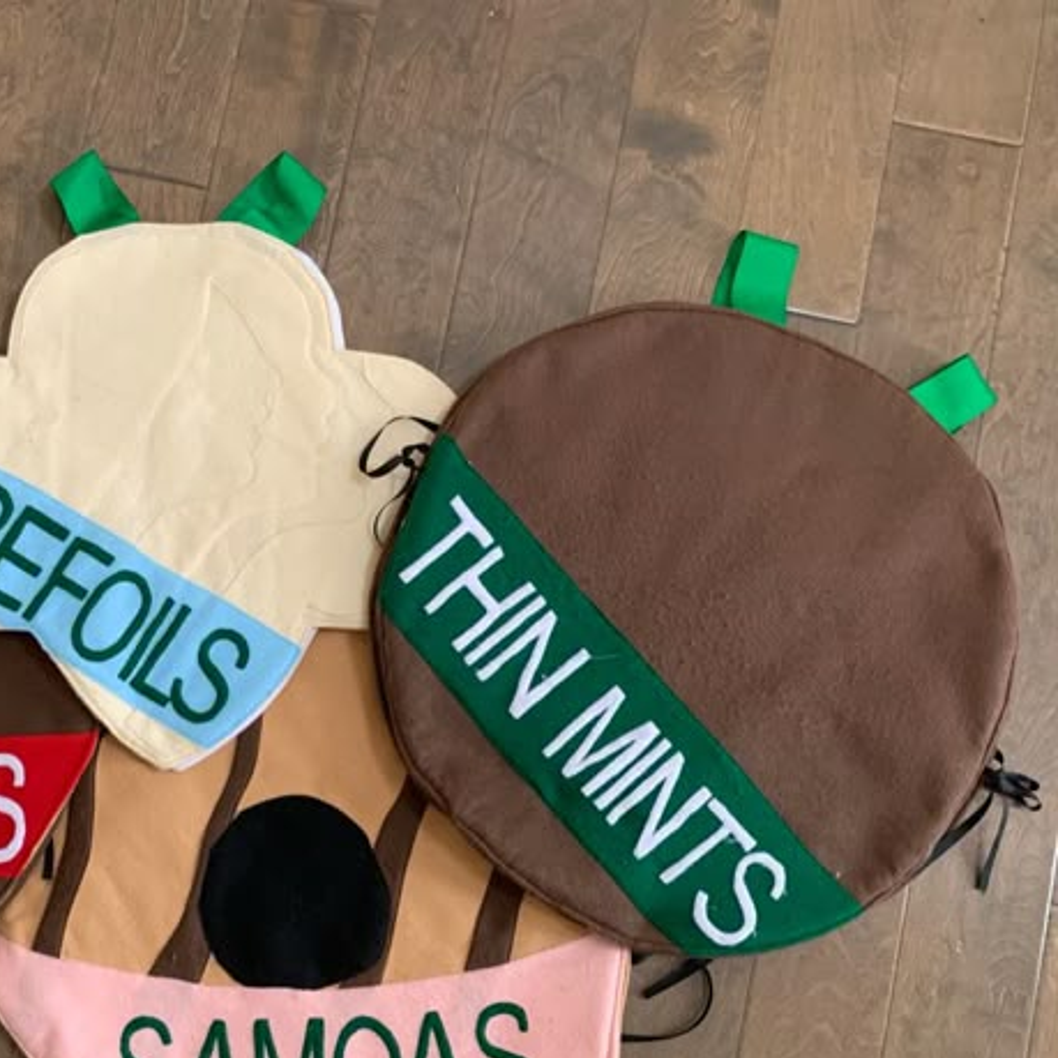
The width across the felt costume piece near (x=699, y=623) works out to 0.54m.
